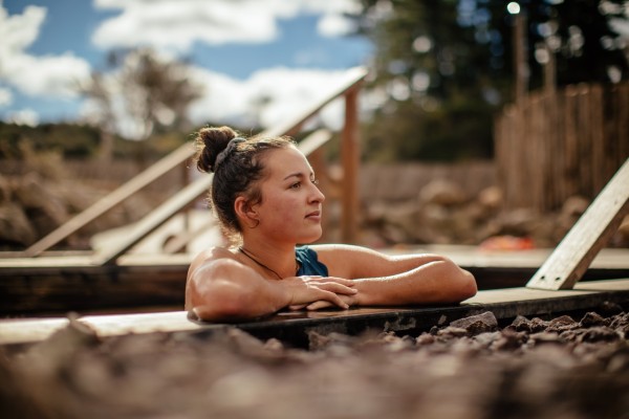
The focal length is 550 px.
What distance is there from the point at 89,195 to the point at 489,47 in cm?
1523

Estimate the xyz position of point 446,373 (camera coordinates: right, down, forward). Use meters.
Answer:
(0.26, 0.32, 1.07)

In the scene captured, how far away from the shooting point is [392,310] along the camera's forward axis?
6.43 ft

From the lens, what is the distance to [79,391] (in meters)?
1.00

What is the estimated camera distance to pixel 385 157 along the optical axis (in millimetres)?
22969

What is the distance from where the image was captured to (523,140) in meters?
10.4

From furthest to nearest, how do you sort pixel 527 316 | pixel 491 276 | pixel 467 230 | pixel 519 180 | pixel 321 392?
pixel 467 230
pixel 519 180
pixel 491 276
pixel 527 316
pixel 321 392

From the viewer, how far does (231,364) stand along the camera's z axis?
3.86 ft

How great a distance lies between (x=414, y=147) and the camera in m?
21.8

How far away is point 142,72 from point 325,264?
1006 inches

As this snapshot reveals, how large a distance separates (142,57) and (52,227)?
2093cm

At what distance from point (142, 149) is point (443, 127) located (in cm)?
1386

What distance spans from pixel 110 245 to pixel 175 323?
19.7 ft

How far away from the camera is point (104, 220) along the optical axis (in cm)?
1043

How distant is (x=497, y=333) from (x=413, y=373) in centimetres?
77

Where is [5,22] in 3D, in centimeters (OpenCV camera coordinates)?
(-287, -174, 513)

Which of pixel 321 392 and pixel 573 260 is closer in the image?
pixel 321 392

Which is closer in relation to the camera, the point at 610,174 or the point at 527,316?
the point at 527,316

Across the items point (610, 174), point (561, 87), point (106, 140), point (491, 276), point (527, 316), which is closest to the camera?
point (527, 316)

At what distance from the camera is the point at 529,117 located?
10.1 m

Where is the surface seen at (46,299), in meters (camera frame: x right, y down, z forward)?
(-1.83, 0.61, 3.78)

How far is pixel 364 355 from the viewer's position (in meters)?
1.36

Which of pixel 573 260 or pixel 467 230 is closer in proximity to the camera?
pixel 573 260
